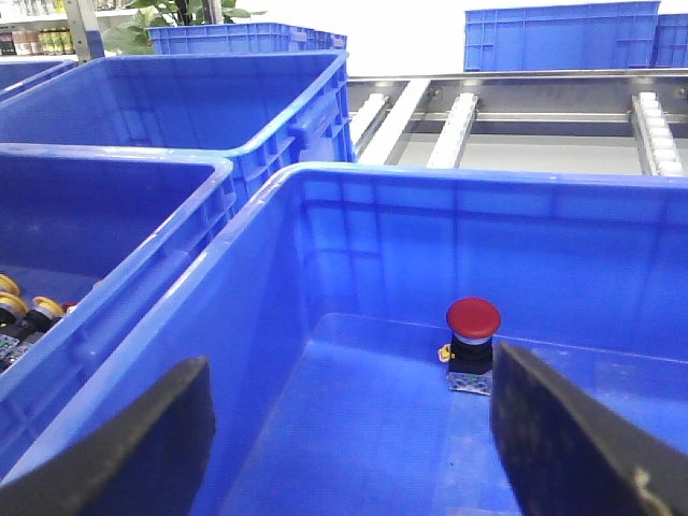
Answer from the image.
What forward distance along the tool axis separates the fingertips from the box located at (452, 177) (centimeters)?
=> 27.3 centimetres
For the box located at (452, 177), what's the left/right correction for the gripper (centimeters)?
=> Right 7.8 centimetres
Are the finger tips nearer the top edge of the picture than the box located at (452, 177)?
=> No
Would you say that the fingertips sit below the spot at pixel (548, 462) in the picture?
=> No
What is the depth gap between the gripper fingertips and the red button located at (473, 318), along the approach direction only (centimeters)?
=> 23.4 centimetres
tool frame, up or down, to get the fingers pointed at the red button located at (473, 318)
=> Down
